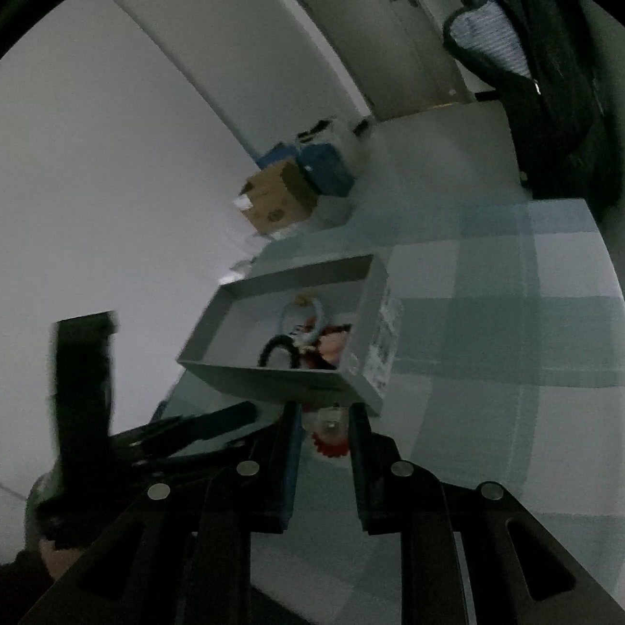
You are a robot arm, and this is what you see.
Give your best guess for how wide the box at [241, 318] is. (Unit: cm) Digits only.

10.8

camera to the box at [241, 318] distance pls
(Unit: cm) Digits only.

31.4

